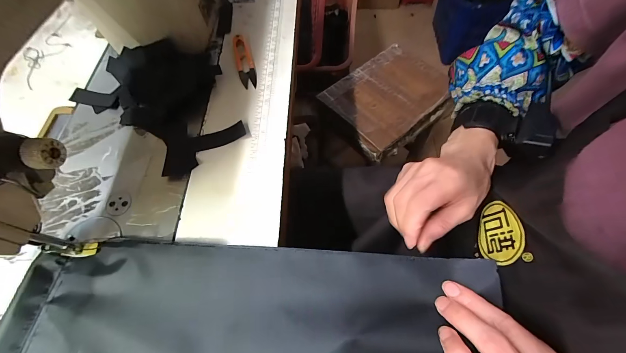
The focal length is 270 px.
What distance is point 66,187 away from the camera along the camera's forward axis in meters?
0.307

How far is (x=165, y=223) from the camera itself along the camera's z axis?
11.36 inches

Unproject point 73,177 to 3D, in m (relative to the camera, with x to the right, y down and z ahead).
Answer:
(-0.280, 0.001, 0.313)

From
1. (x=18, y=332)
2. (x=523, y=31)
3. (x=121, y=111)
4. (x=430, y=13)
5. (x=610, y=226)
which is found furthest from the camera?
(x=430, y=13)

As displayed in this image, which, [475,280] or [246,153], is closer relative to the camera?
[475,280]

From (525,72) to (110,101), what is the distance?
518 mm

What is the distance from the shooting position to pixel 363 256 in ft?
0.805

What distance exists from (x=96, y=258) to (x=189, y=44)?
0.298 m

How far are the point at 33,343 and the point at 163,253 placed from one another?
0.123 m

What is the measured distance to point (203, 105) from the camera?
1.156ft

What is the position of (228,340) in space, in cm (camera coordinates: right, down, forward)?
(-7.0, 13.6, 22.1)

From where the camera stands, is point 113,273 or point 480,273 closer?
point 480,273

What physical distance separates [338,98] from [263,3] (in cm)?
30.6

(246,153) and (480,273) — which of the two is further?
(246,153)

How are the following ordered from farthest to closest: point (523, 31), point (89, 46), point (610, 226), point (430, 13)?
point (430, 13), point (89, 46), point (523, 31), point (610, 226)

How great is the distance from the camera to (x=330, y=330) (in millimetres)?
215

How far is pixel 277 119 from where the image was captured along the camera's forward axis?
1.144 feet

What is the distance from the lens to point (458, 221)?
25.1cm

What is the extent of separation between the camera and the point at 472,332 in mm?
183

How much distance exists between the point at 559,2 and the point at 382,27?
1.594m

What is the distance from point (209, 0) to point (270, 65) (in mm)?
154

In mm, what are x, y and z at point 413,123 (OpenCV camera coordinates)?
(241, -127, 643)

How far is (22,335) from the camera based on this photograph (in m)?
0.233
